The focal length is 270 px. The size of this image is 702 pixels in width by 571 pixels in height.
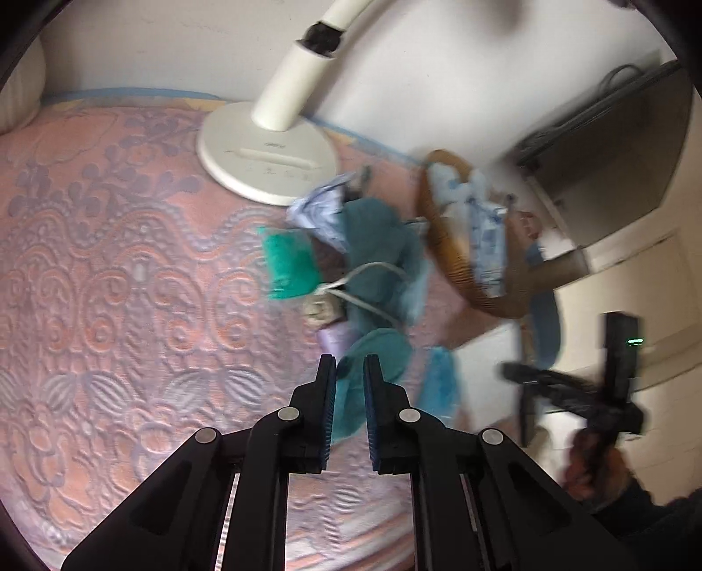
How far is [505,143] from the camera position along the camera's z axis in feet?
1.34

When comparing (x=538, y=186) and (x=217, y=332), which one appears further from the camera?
(x=538, y=186)

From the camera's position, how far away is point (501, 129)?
0.37 m

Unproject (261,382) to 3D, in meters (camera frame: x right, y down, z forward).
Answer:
(-0.060, 0.062, 0.175)

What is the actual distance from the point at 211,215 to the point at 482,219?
0.33 m

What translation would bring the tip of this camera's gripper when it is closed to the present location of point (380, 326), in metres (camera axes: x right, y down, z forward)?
(0.025, -0.010, 0.069)

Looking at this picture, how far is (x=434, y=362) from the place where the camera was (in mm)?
269

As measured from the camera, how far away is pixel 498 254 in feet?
1.20

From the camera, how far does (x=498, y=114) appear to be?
0.34 m

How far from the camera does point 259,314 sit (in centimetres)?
19.0

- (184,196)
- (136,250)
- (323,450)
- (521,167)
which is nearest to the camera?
(323,450)

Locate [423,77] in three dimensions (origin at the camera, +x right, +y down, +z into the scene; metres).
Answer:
(0.105, -0.296, 0.274)

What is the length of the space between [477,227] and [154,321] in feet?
1.22

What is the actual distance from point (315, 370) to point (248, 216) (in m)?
0.14

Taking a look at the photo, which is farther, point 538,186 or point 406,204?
point 538,186

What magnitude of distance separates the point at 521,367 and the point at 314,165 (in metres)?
0.30

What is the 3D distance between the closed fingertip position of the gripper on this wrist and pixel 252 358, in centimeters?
8.1

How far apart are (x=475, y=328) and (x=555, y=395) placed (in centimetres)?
19.1

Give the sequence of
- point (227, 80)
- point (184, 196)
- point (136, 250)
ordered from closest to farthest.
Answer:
point (136, 250) → point (184, 196) → point (227, 80)

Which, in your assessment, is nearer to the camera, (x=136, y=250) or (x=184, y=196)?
(x=136, y=250)

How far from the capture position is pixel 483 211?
33.4cm

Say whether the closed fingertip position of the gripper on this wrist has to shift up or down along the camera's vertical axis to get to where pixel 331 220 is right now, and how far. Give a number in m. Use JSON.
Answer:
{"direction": "up", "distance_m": 0.092}

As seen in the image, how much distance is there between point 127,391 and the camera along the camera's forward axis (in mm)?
118

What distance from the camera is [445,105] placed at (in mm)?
325

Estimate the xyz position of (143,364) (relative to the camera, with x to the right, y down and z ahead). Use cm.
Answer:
(-12.9, 4.5, 13.1)

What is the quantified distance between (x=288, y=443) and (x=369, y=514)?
0.19m

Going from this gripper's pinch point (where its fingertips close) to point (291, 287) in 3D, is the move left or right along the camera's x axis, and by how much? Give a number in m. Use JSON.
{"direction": "left", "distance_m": 0.040}
